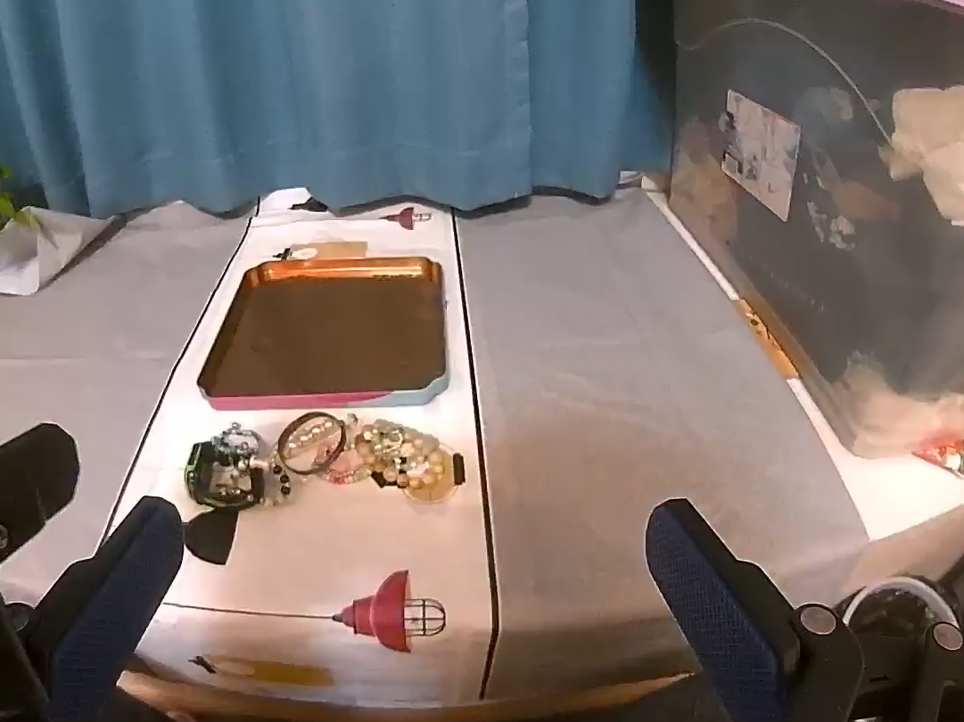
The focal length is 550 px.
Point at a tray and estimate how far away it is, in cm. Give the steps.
Position in the image: (318, 333)
Endpoints: (216, 338), (444, 328)
Span in the image = sqrt((444 - 216)^2 + (338 - 328)^2) = 228 px
True span ≈ 25.4 cm
Distance from the camera = focal length * true span / span in the image = 550 * 25.4 / 228 = 61.3 cm
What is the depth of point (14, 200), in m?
0.774
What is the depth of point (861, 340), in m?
0.382
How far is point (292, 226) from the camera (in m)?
0.822
